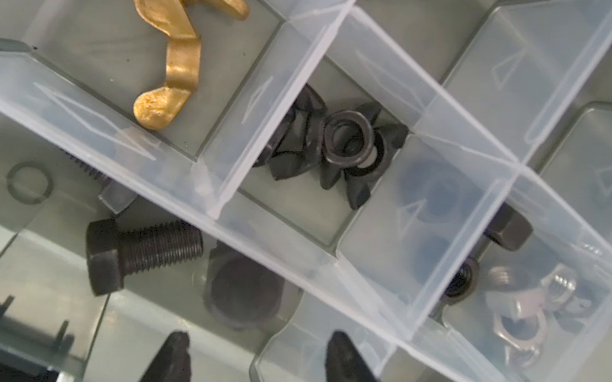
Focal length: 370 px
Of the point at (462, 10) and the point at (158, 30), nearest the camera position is the point at (158, 30).
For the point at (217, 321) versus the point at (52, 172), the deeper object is the point at (217, 321).
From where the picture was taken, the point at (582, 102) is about 20.0 centimeters away.
